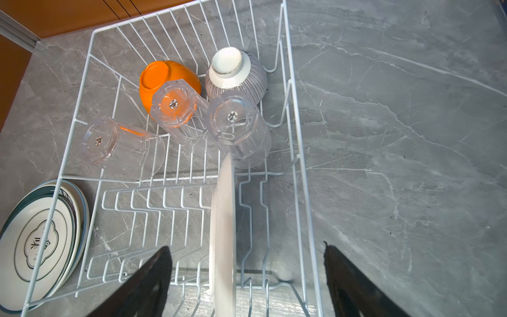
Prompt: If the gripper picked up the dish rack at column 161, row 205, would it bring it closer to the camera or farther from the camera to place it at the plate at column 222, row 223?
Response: closer

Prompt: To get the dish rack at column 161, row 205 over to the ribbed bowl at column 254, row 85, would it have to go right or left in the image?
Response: right

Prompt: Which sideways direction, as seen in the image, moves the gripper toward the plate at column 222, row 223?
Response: left

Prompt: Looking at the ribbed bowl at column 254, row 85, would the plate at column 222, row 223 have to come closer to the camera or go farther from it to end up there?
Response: farther

